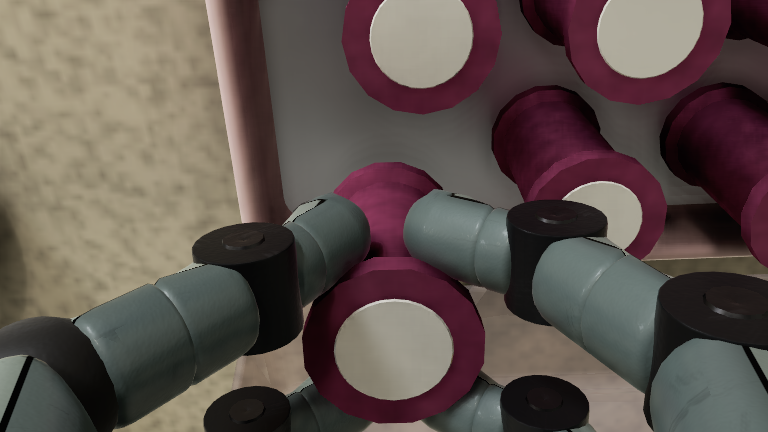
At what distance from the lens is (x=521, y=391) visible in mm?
124

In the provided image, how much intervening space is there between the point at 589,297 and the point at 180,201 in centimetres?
19.9

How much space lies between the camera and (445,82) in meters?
0.14

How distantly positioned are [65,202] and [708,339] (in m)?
0.24

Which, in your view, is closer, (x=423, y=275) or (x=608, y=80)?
(x=423, y=275)

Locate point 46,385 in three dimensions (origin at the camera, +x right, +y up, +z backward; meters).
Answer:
(-0.036, -0.018, -0.070)

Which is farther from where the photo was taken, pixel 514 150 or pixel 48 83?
pixel 48 83

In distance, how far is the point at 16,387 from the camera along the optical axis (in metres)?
0.07

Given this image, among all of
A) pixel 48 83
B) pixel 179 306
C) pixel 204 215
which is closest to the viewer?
pixel 179 306

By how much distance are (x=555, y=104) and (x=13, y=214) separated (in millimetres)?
210

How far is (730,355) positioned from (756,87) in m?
0.17

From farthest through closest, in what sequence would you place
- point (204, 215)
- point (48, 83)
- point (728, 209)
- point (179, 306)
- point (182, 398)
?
point (182, 398), point (204, 215), point (48, 83), point (728, 209), point (179, 306)

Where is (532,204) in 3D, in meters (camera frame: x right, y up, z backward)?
(0.025, 0.002, -0.113)

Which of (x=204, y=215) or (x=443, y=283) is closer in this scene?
(x=443, y=283)

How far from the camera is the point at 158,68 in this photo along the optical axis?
23.3 cm

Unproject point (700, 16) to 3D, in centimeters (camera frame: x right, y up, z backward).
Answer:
(6.6, 4.2, -13.7)

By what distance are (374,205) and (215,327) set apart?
0.216 ft

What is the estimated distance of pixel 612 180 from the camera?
6.09 inches

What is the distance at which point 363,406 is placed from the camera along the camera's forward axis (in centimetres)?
12.6

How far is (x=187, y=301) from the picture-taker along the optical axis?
0.09 metres

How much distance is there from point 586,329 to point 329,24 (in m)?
0.14

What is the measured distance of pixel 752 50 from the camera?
0.20m

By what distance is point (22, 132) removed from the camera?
0.801 ft
